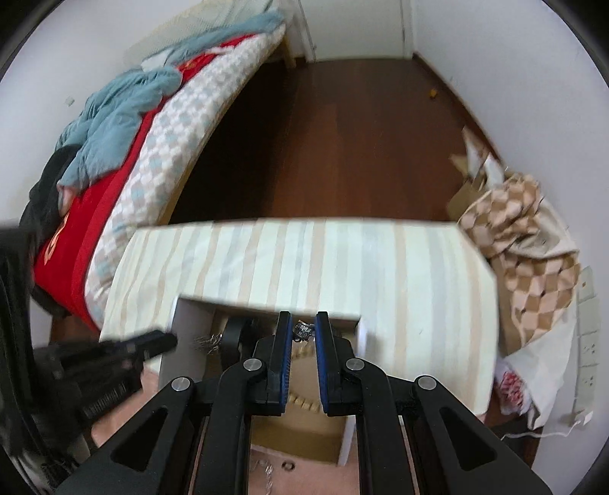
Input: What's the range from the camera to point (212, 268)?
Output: 29.0 cm
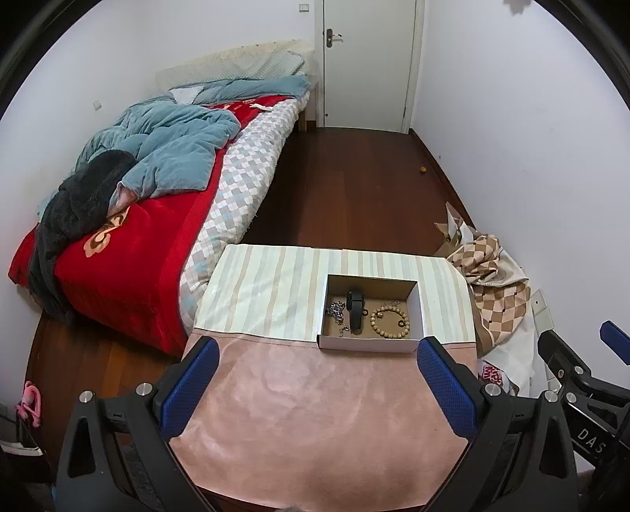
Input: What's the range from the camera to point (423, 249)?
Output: 114.8 cm
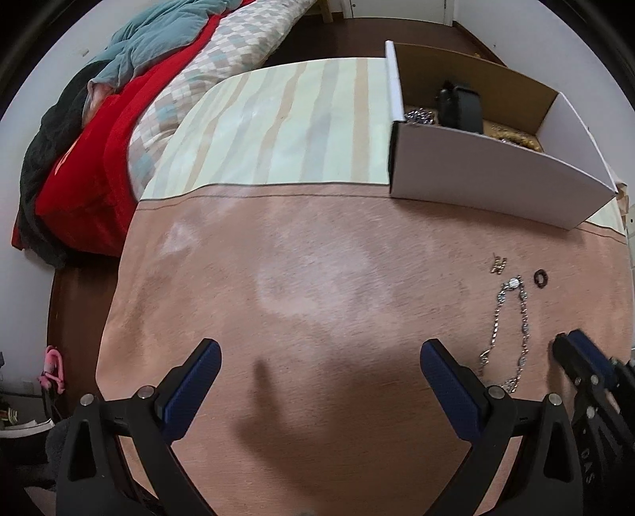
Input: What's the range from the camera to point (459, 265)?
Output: 13.8 cm
